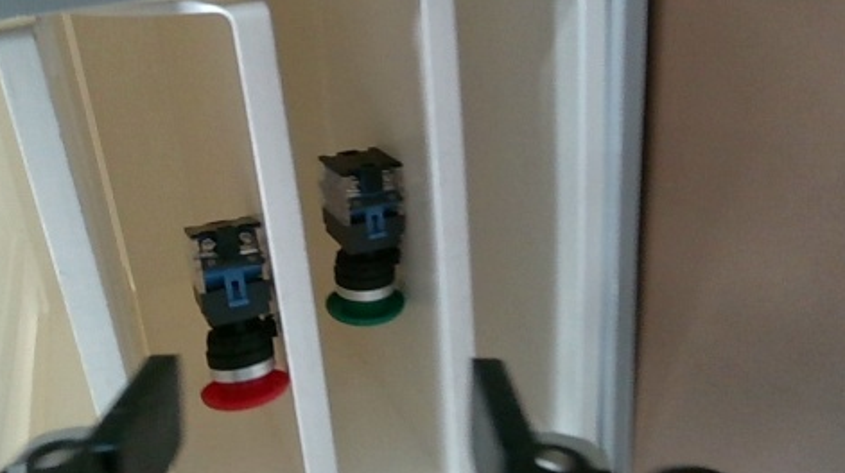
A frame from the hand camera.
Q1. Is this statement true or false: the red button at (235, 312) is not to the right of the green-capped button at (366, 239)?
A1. true

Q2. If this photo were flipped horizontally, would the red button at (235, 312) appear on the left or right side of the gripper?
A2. right

